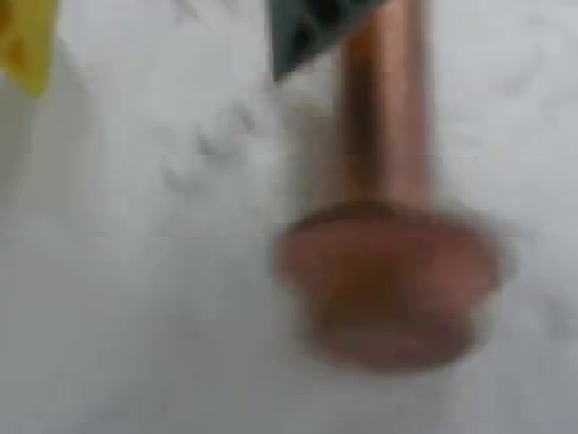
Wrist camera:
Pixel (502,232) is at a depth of 138 mm.
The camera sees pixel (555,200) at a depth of 135 mm.
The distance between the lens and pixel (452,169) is 133 mm.
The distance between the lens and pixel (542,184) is 134 mm.
